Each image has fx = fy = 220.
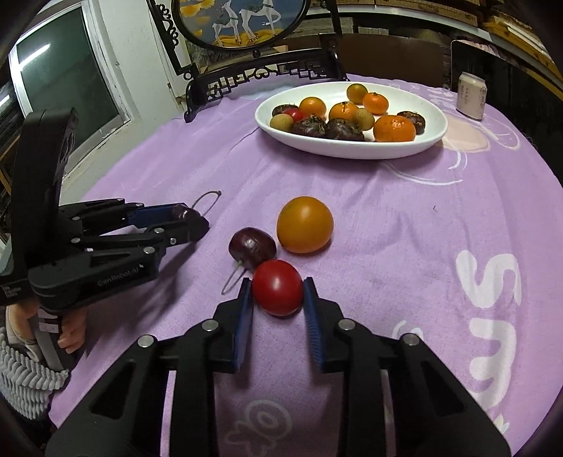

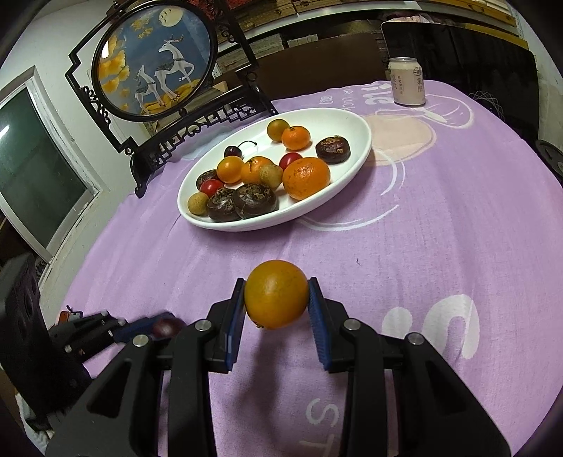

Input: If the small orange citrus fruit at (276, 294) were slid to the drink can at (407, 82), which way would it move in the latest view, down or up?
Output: up
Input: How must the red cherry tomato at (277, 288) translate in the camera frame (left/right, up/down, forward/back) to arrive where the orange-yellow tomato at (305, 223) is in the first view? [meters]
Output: 0.016 right, 0.033 up, 0.022 forward
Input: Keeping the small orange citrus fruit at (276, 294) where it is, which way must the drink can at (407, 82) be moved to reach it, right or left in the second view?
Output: left
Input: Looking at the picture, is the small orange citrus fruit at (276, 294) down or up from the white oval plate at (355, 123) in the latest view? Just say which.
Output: down
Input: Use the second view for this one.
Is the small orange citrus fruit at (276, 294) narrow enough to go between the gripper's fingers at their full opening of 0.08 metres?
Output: Yes.
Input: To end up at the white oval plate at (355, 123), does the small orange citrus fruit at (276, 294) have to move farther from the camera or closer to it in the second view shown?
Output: farther
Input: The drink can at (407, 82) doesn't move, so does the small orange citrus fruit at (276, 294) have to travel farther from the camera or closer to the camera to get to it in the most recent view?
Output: farther
